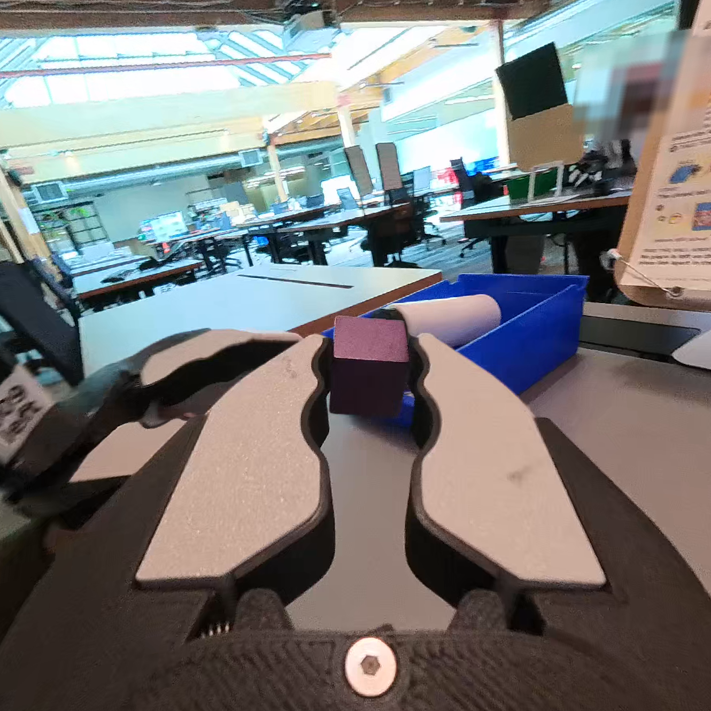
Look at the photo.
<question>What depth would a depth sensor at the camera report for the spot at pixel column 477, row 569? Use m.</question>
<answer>0.064 metres</answer>
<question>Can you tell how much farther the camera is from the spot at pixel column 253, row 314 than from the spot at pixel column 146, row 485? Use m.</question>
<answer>0.954 metres</answer>
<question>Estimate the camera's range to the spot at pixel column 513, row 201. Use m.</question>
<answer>2.383 metres</answer>
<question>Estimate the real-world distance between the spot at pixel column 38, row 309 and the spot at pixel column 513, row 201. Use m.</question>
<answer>2.222 metres</answer>
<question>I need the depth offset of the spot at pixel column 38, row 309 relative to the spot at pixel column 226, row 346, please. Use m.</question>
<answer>1.050 metres</answer>
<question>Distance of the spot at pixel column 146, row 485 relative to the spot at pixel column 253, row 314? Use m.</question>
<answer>0.982 metres</answer>
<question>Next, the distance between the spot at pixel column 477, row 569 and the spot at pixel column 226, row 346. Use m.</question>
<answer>0.152 metres</answer>
